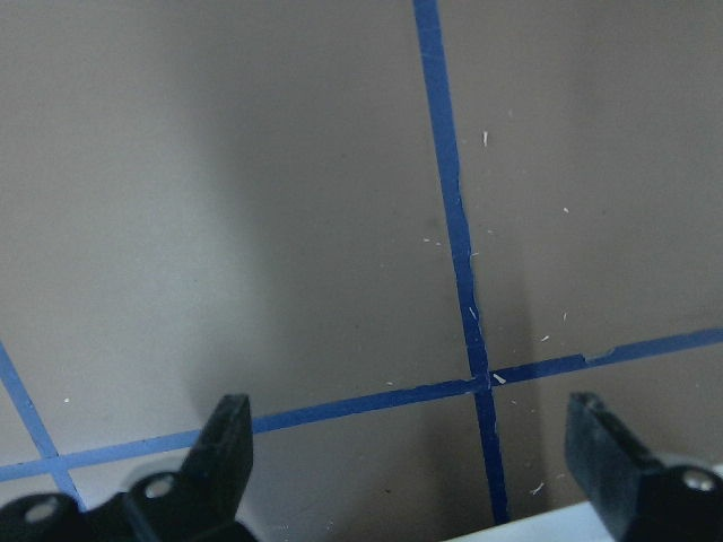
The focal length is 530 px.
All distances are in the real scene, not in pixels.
pixel x=369, y=300 / pixel x=689, y=479 distance: 177 millimetres
camera-to-pixel x=151, y=19 distance: 217 millimetres
pixel x=2, y=251 observed depth: 249 millimetres
pixel x=652, y=110 distance to camera: 233 millimetres
